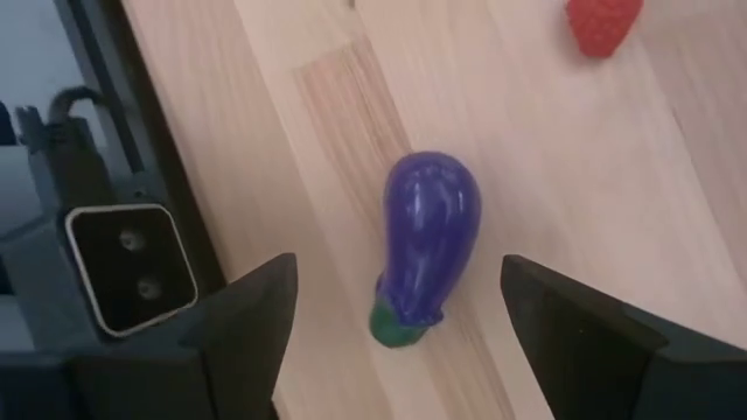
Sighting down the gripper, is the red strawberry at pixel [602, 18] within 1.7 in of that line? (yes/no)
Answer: No
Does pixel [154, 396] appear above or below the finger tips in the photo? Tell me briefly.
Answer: Pixel [154, 396] appears below the finger tips in the photo.
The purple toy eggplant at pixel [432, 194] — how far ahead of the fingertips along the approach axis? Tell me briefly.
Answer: Approximately 1.0 in.
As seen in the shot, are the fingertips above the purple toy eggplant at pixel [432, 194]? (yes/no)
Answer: No.
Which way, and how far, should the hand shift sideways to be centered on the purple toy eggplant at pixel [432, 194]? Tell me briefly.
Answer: About 0.4 in to the right.
